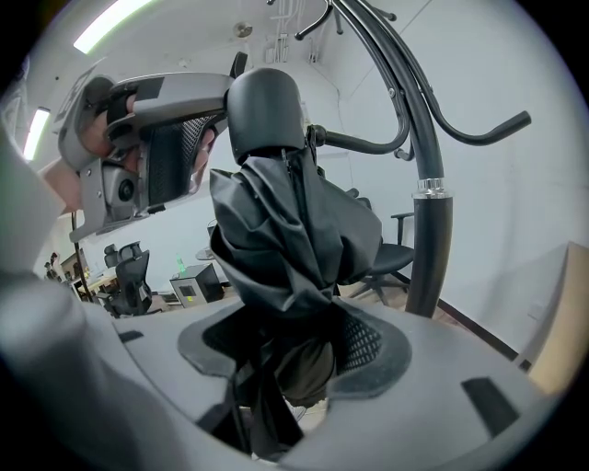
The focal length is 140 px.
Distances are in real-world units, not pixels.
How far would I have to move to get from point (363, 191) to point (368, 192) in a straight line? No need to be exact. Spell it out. Eight centimetres
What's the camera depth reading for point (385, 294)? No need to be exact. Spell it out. One hundred twelve centimetres
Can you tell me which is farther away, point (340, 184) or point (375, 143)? Point (340, 184)
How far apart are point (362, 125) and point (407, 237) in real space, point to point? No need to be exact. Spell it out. One hundred twenty-five centimetres
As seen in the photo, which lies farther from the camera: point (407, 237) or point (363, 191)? Point (363, 191)
